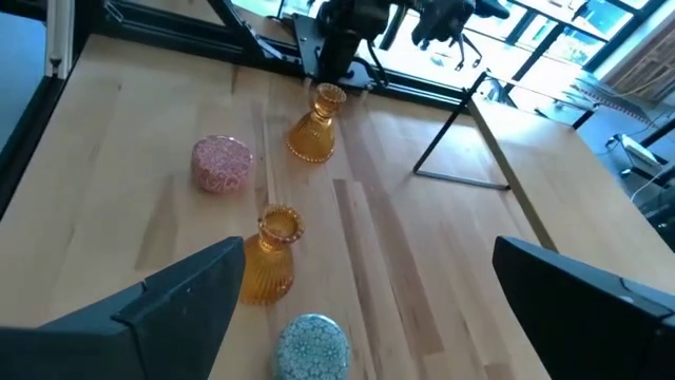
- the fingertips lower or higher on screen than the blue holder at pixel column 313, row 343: Higher
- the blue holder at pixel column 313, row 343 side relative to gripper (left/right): Left
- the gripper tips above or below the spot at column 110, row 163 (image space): Below
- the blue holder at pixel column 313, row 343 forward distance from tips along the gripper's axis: 0.120 m
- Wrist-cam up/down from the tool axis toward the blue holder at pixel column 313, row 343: Down
